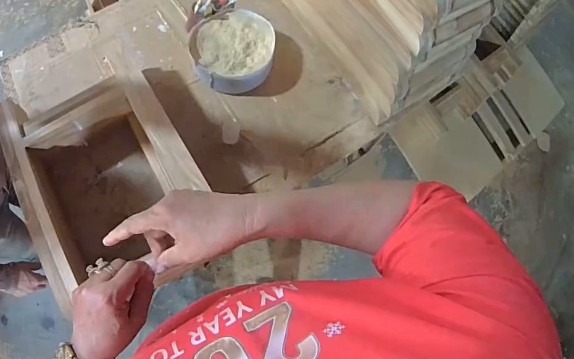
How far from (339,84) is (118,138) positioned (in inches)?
19.67

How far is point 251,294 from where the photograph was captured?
0.333m

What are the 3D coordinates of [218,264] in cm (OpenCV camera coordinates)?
(-24.4, 32.0, 138.4)

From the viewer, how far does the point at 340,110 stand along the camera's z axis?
2.678 feet

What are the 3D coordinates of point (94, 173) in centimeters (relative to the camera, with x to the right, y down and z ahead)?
(-37.8, -0.5, 68.6)

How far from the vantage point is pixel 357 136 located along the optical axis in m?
0.809

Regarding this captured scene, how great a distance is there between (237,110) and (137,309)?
19.67 inches

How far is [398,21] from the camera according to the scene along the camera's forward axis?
605 mm

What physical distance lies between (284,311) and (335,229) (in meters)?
0.113

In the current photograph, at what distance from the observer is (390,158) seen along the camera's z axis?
1.646m

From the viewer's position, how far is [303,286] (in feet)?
1.064

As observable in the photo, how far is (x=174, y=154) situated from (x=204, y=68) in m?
0.223

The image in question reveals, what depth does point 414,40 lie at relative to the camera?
60.1cm

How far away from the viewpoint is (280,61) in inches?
32.14

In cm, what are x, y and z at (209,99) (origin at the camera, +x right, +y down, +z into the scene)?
(-16.2, -17.0, 78.1)

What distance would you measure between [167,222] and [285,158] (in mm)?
438

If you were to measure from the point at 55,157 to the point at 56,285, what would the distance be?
282 millimetres

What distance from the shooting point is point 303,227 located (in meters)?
0.373
